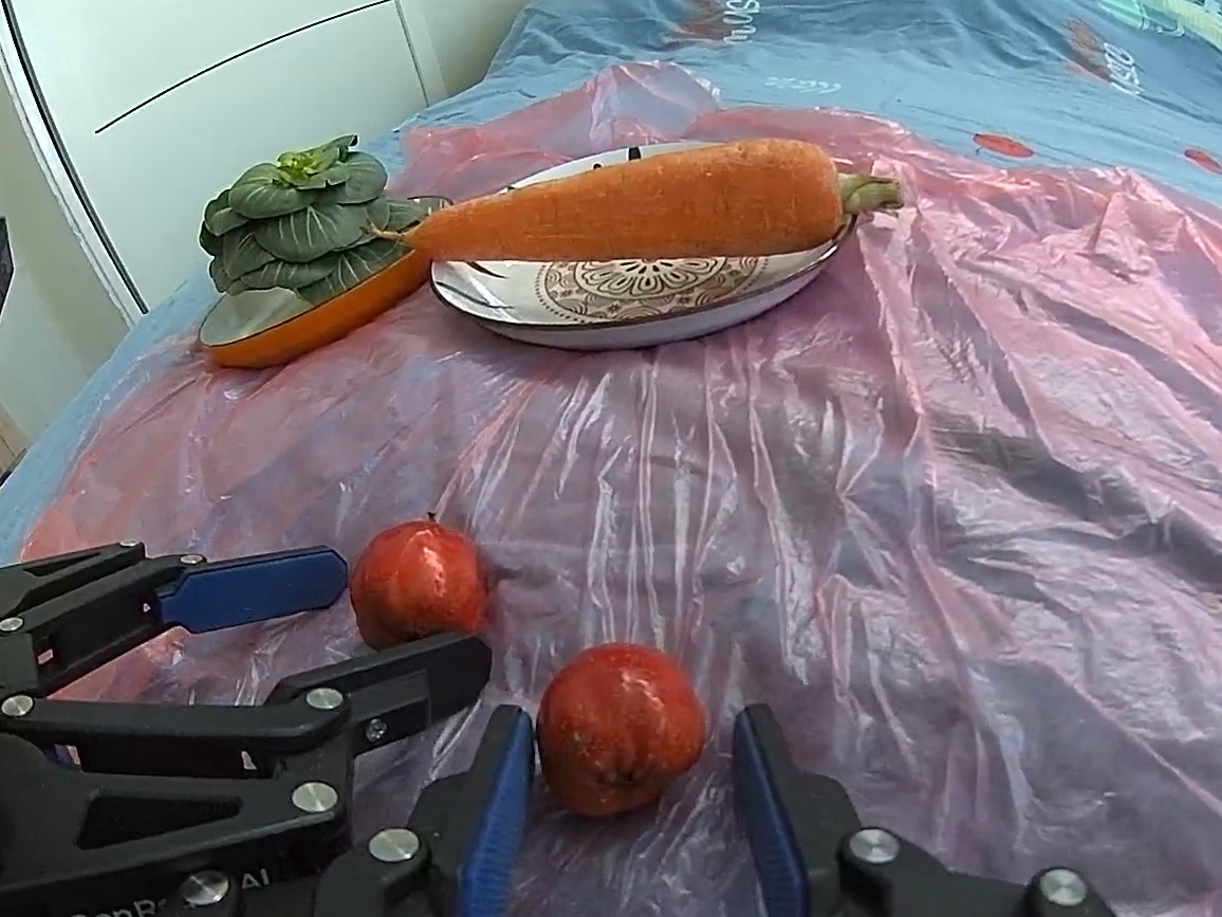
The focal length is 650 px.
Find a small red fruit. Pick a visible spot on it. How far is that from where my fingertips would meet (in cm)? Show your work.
Where the fingertips would meet: pixel (637, 732), depth ≈ 12.9 cm
Small red fruit: pixel (625, 723), depth ≈ 10.8 cm
Forward = object depth - fingertip depth = 10.8 - 12.9 = -2.1 cm
Right of the fingertips ≈ -0.2 cm
Down from the fingertips ≈ -0.7 cm
Straight-line distance = √(forward² + right² + down²) = √((-2.1)² + (-0.2)² + (-0.7)²) = 2.2 cm
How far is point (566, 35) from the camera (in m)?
0.75
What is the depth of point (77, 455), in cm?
27.8
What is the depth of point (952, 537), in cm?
13.4
